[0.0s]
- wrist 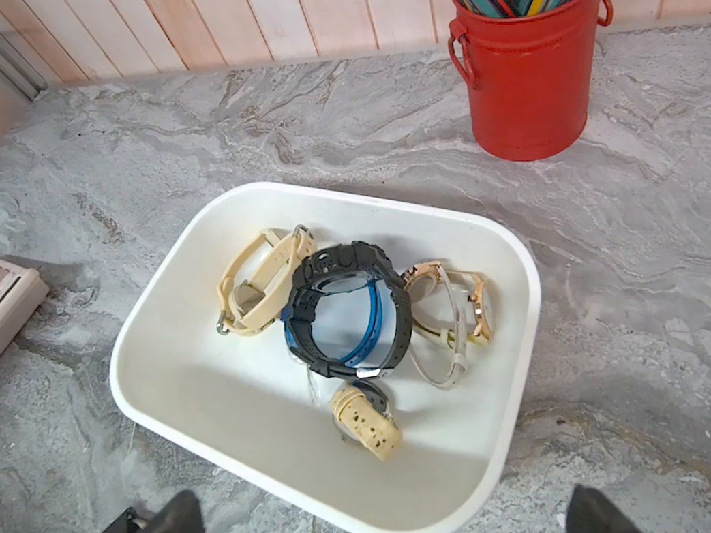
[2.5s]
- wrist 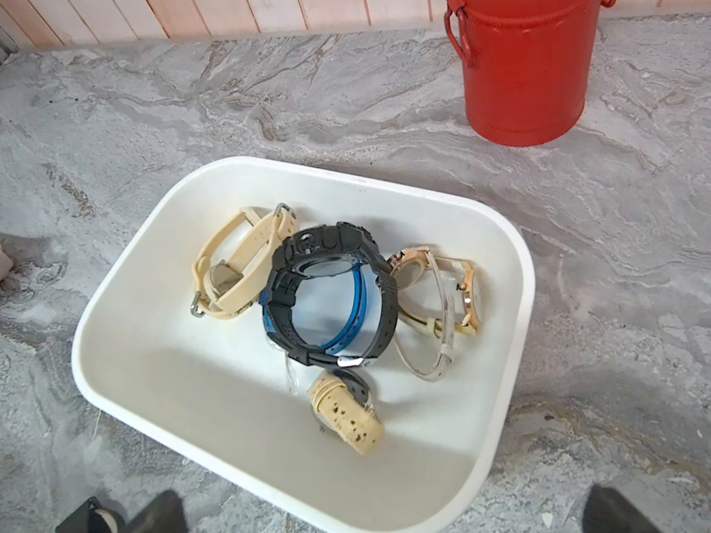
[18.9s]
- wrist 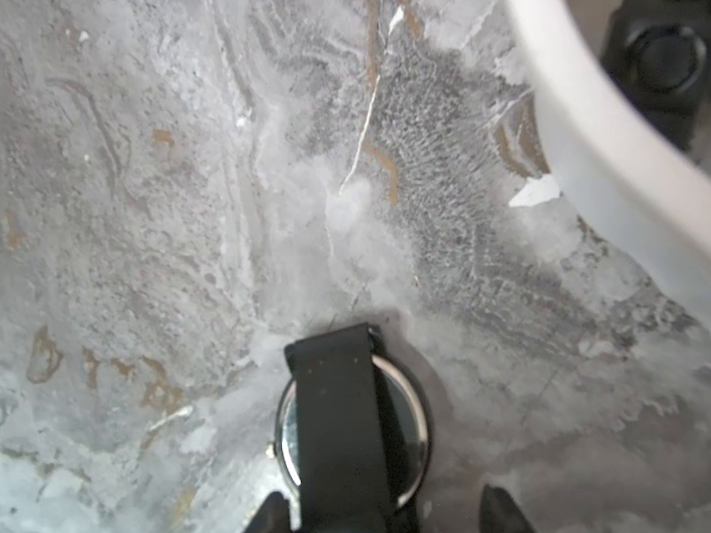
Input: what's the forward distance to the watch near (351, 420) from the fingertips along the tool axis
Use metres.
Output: 0.012 m
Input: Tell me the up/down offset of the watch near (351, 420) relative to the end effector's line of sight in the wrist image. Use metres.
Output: 0.013 m up
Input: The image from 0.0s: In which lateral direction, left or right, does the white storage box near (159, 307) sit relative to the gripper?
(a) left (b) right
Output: a
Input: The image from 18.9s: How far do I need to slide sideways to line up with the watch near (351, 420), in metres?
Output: 0.009 m to the left
